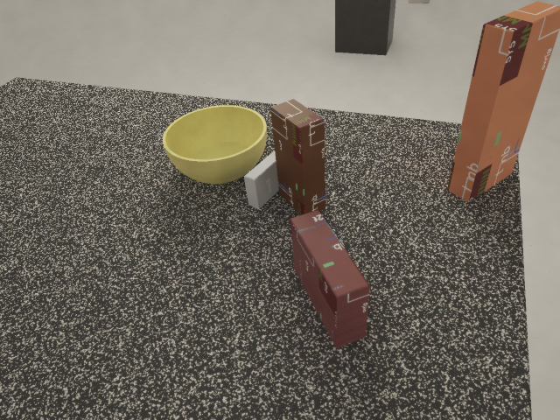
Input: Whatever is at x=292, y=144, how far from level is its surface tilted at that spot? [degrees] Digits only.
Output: 90
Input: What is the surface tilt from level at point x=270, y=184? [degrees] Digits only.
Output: 90
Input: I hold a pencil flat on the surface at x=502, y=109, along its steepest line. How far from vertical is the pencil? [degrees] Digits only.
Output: 0
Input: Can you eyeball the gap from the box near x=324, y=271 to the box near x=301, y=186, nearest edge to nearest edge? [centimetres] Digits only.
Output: 5
